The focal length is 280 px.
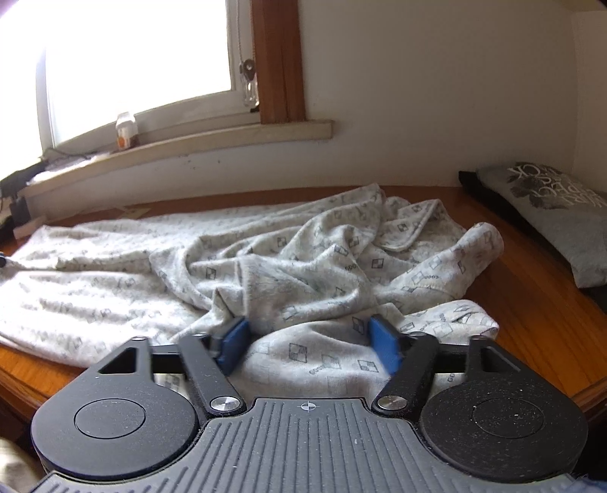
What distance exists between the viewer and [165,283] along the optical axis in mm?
214

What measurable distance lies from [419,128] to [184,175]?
42.0 centimetres

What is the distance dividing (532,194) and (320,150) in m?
0.346

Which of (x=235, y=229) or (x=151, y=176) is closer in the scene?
(x=235, y=229)

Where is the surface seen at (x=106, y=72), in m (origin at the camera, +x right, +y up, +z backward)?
(-0.502, 0.447, -0.444)

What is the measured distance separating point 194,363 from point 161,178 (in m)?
0.493

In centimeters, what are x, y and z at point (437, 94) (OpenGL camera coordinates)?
(21.1, 26.9, -38.6)

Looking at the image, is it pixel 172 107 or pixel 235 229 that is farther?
pixel 172 107

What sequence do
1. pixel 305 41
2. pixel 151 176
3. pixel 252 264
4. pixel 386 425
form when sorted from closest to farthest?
pixel 386 425, pixel 252 264, pixel 305 41, pixel 151 176

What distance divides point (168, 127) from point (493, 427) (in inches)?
25.72

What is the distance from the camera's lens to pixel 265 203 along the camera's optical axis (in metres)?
0.415

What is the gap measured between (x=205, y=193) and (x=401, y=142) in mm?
353

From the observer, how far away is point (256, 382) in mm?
118

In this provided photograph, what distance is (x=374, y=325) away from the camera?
13.4 cm

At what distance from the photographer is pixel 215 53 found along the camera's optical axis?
1.500 ft

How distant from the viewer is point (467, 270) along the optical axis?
186mm

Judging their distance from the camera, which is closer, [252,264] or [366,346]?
[366,346]

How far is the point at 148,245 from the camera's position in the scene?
0.282 metres

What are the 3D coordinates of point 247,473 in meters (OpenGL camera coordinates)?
(-0.011, -0.038, -0.037)

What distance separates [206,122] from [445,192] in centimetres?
47.5

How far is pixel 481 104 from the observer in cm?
38.4

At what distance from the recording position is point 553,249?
233 millimetres

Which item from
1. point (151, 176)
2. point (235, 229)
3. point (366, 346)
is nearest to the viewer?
point (366, 346)
